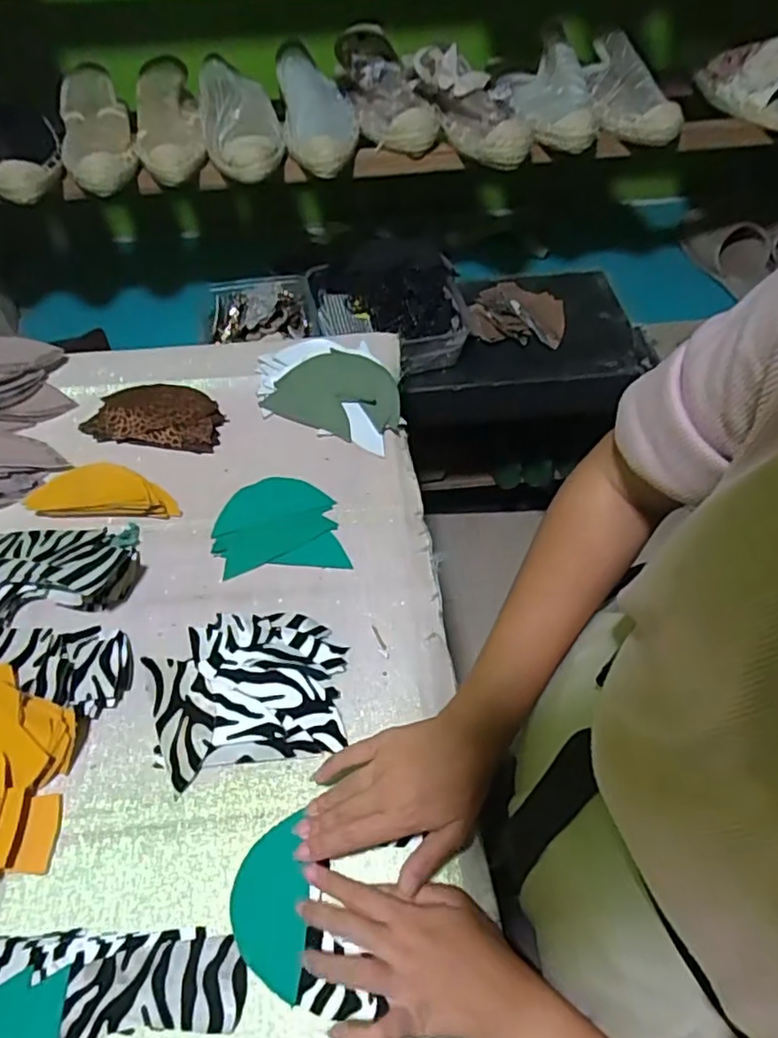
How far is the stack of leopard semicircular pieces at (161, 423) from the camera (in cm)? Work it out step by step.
Edges: (79, 425), (218, 442)
True span ~ 15.0 cm
Apparent span = sqrt((218 - 79)**2 + (442 - 425)**2) = 140 px
Focal length ~ 630 px
Distance from the camera = focal length * true span / apparent span = 630 * 15.0 / 140 = 67.5 cm
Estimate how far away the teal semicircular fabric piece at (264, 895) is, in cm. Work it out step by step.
Edges: (298, 811), (291, 1005)
True span ~ 13.4 cm
Apparent span = sqrt((298 - 291)**2 + (1005 - 811)**2) = 194 px
Distance from the camera = focal length * true span / apparent span = 630 * 13.4 / 194 = 43.5 cm
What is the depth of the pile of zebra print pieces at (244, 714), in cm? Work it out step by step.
Edges: (141, 663), (346, 663)
True span ~ 16.4 cm
Apparent span = 346 - 141 = 205 px
Distance from the camera = focal length * true span / apparent span = 630 * 16.4 / 205 = 50.4 cm
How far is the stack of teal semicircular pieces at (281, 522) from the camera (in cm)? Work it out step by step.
Edges: (211, 552), (345, 552)
True span ~ 12.8 cm
Apparent span = 345 - 211 = 134 px
Distance from the camera = focal length * true span / apparent span = 630 * 12.8 / 134 = 60.2 cm
